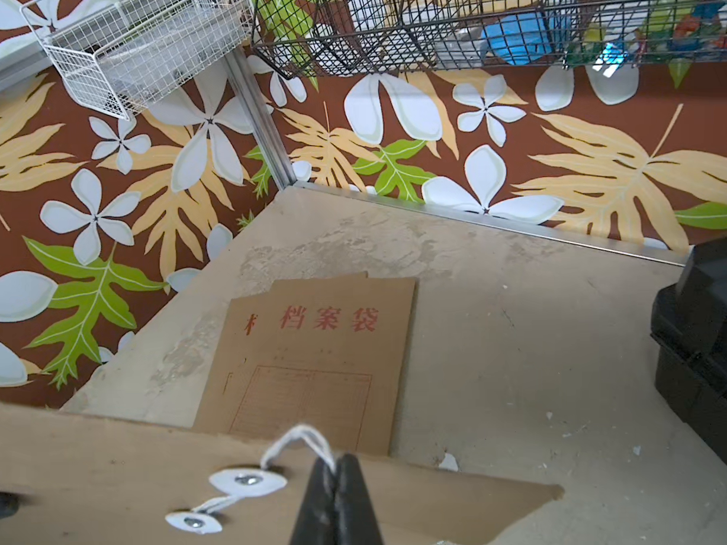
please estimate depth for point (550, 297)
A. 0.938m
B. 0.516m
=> B. 0.516m
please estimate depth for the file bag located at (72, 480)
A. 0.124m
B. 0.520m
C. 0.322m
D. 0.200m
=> A. 0.124m
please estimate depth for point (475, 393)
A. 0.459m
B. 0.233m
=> A. 0.459m
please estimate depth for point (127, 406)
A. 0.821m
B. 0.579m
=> B. 0.579m
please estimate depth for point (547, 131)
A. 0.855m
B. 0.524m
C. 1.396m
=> B. 0.524m
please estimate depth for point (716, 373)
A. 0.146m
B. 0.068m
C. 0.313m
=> C. 0.313m
